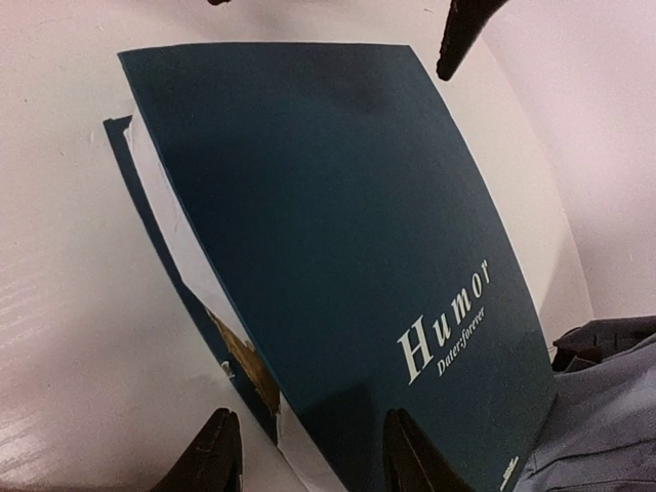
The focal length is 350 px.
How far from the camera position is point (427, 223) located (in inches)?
5.75

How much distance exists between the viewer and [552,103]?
1.522 feet

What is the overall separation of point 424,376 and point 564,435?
0.542 ft

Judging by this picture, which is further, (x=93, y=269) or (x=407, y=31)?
(x=407, y=31)

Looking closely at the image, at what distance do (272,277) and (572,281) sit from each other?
0.486 metres

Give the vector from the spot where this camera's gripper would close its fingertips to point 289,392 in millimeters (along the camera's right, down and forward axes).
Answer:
(-11, -12, -4)

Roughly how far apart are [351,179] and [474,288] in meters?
0.083

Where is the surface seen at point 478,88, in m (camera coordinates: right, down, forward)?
(0.183, -0.183, 0.355)

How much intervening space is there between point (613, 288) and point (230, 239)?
26.18 inches

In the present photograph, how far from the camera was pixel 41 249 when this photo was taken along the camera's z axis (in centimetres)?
8.9

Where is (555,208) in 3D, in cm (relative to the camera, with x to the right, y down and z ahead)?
(33.3, -5.4, 42.5)

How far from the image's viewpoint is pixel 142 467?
90mm

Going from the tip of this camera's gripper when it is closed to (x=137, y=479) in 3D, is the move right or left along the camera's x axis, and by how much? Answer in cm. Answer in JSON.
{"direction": "left", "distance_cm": 6.2}

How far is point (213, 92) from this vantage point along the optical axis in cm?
9.8

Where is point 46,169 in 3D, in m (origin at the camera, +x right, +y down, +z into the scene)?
(-0.095, -0.027, 0.095)

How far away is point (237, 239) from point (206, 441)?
52 millimetres

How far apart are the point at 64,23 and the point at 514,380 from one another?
0.945ft

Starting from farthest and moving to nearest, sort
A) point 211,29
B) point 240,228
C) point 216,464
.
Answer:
point 211,29
point 240,228
point 216,464

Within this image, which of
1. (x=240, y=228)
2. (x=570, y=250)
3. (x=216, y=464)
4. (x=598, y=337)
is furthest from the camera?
(x=570, y=250)

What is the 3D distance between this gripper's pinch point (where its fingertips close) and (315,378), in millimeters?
14

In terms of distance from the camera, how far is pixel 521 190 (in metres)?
0.345

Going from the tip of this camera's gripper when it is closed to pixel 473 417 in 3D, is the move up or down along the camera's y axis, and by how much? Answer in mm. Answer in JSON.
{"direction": "down", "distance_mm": 27}

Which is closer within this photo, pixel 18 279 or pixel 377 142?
pixel 18 279

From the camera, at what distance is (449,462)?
12.2 centimetres

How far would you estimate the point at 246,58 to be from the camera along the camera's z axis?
109mm

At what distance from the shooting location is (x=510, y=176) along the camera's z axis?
0.337 m

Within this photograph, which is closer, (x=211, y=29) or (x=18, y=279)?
(x=18, y=279)
